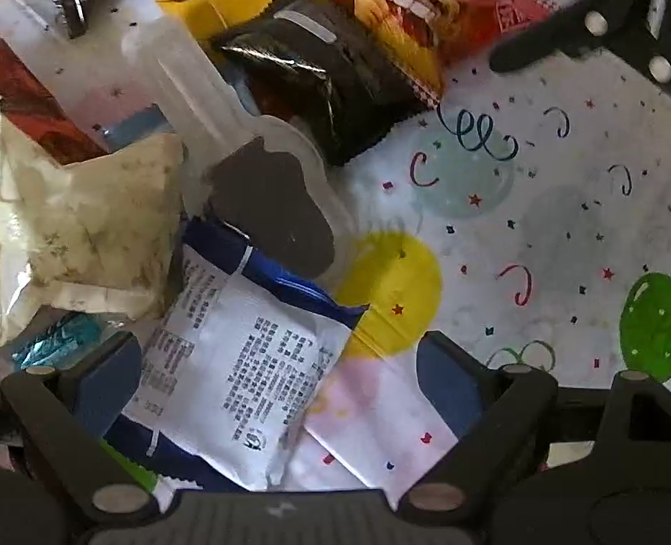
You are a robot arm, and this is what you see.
From the look of it, the spot at column 421, row 210 is 20.8cm from the camera.
The camera depth at the black packet at column 328, row 78 is 18.6cm.
The camera is separated from the balloon-print tablecloth at column 536, row 236 by 21.2cm.
The camera sees the white-and-blue packet at column 242, row 350 at a depth of 16.5cm.
Between the cream bag at column 69, row 228 and the spot at column 58, row 349, the one that lies farther from the camera is the spot at column 58, row 349.
